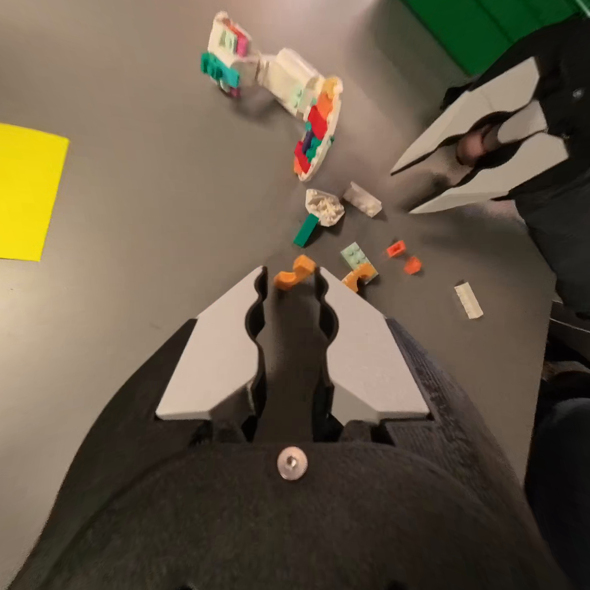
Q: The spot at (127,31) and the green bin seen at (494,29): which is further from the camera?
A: green bin seen at (494,29)
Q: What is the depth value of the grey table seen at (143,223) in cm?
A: 14.9
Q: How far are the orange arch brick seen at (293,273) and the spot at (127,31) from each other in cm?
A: 21.1
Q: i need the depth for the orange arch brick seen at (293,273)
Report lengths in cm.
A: 16.6
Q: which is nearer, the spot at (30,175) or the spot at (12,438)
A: spot at (12,438)
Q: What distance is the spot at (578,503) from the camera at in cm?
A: 23.8
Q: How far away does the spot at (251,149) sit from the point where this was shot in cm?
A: 19.1
